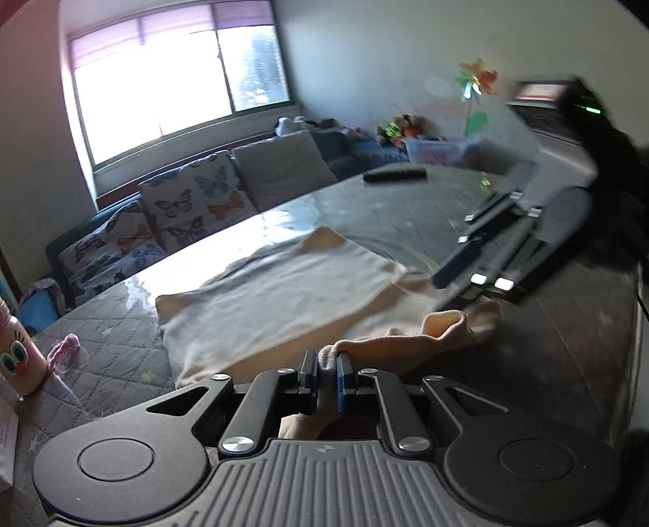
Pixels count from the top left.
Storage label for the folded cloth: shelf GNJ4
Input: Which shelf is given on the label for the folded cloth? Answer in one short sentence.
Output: The folded cloth goes on shelf GNJ4.
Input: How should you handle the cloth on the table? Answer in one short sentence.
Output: Grip it gently by an edge and move slowly so it doesn't bunch up or snag.
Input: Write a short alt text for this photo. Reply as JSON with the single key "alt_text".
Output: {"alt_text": "Two robot grippers at a covered table with a beige cloth, with a sofa and a bright window behind."}
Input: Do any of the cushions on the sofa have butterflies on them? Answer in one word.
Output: Yes
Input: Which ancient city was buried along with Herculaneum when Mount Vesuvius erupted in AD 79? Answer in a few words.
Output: Pompeii
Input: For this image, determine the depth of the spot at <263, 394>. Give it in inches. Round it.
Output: 3 inches
